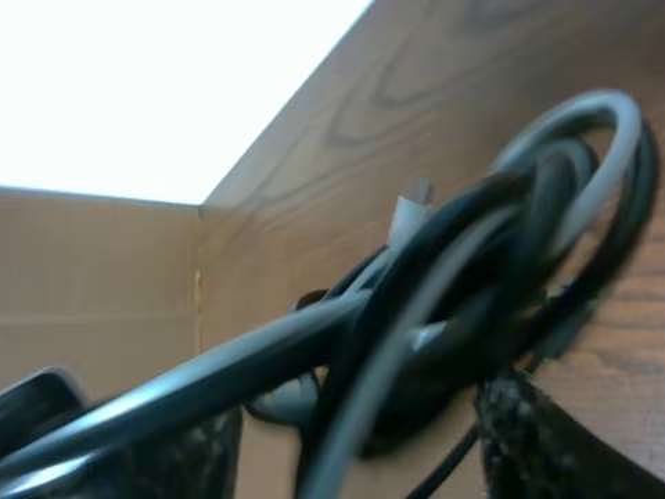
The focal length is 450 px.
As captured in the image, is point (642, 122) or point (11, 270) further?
point (11, 270)

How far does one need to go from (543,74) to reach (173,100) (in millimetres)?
451

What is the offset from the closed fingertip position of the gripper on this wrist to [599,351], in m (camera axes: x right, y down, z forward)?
(0.136, 0.019, 0.134)

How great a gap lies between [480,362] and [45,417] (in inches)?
3.04

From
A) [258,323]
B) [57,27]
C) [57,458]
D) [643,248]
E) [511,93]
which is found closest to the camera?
[57,458]

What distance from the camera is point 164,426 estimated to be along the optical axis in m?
0.07

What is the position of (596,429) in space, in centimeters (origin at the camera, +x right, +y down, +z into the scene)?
(13.7, 9.3, 22.8)

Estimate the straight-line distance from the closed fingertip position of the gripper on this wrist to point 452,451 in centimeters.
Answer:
25.5

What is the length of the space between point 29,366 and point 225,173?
0.43 meters

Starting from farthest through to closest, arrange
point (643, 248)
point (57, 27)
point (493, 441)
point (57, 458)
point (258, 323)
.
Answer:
1. point (258, 323)
2. point (57, 27)
3. point (643, 248)
4. point (493, 441)
5. point (57, 458)

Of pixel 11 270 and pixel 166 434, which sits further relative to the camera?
pixel 11 270

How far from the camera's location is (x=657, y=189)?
209 mm

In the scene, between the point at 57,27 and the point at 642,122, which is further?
the point at 57,27

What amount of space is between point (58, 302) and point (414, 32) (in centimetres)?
70.8

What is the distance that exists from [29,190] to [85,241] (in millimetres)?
121

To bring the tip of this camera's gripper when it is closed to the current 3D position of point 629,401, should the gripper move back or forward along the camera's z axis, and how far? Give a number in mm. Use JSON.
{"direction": "forward", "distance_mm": 120}

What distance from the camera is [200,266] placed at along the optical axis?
89.7cm

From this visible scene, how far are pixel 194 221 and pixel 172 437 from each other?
2.947 ft

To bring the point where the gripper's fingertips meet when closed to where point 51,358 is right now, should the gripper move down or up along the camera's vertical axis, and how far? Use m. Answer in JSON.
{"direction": "down", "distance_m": 0.141}

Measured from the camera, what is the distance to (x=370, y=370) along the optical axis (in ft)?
0.26

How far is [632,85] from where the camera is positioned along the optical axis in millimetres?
221

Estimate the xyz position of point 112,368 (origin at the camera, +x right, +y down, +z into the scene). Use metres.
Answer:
(-0.376, 0.203, 0.783)

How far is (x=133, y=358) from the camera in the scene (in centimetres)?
80.3

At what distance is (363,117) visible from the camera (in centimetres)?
43.0

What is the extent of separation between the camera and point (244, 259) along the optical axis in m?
0.69

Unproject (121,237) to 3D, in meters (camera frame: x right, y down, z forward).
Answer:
(-0.388, -0.022, 0.840)

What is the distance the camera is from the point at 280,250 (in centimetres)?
57.9
